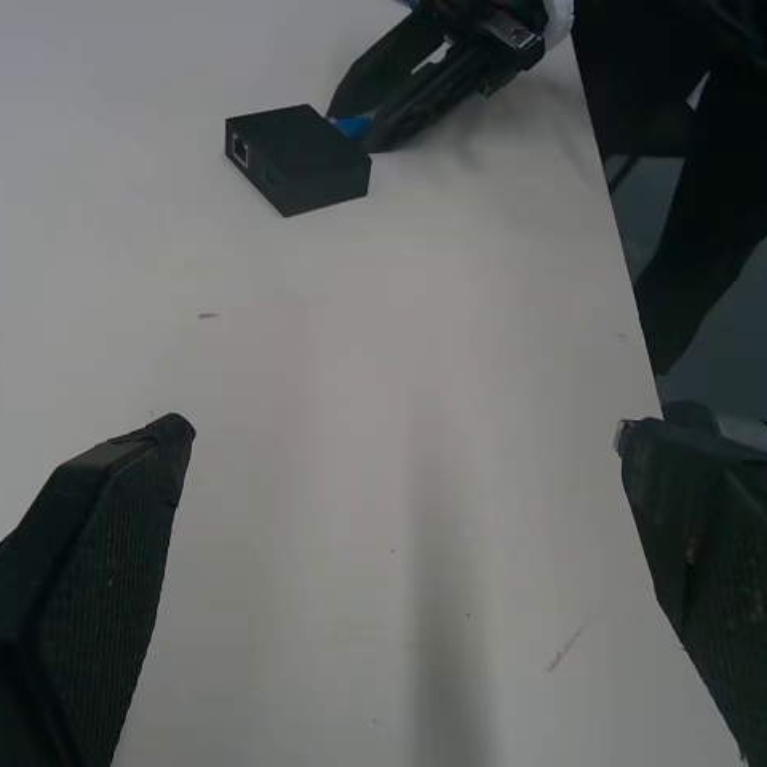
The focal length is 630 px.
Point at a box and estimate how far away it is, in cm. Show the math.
Location: (298, 158)
Endpoints: (242, 170), (361, 147)
Size in the image = √((361 − 242)² + (170 − 147)²) = 121 px
Physical size ≈ 5.3 cm
Distance from the camera = focal length × physical size / size in the image = 630 × 5.3 / 121 = 27.6 cm
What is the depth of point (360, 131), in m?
0.305
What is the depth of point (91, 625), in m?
0.066
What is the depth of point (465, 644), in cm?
15.9
